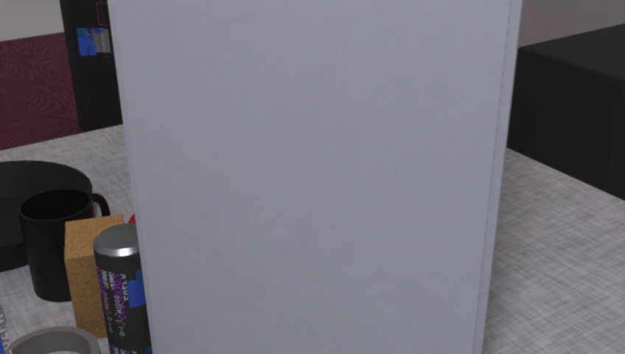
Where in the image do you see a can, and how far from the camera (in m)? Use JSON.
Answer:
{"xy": [122, 290], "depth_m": 0.644}

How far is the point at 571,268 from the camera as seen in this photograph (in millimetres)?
843

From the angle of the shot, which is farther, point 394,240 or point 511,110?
point 511,110

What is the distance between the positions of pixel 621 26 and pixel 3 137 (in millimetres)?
2786

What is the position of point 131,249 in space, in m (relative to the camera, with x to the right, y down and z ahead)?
(-0.155, 0.062, 0.633)

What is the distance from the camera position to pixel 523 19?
3.159 meters

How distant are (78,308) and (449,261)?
0.379 meters

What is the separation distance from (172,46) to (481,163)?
0.226 meters

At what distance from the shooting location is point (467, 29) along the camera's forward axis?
45.4 centimetres

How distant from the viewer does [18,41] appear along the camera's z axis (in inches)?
194.40

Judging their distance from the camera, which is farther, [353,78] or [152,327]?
[152,327]

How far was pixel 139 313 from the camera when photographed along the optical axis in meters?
0.659

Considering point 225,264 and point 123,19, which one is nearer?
point 123,19

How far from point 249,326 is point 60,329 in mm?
220

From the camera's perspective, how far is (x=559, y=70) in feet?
4.837

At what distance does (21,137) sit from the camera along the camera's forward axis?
345.5 cm

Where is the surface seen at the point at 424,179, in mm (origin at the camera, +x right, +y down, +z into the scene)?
(76, 2, 505)

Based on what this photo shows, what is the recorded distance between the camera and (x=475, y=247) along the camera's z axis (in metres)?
0.516
